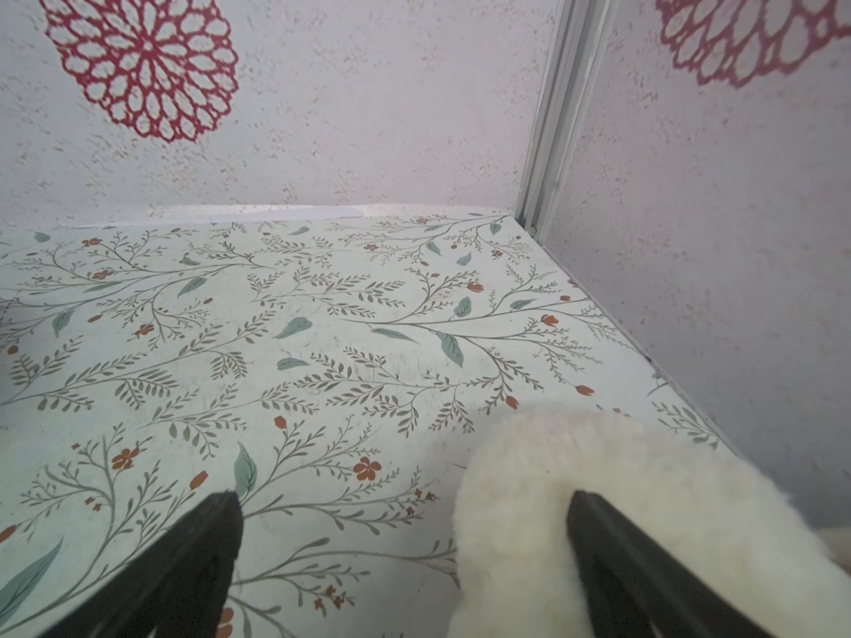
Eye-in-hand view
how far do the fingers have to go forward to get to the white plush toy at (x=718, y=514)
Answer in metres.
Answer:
0.010
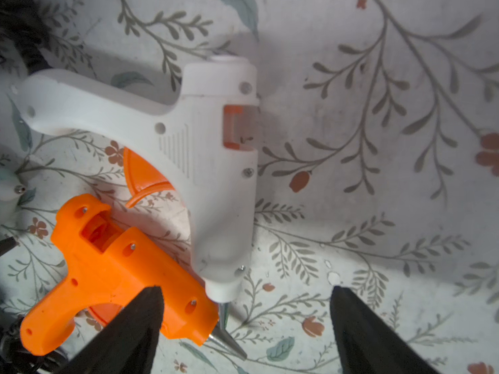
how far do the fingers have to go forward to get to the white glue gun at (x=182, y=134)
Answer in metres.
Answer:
0.028
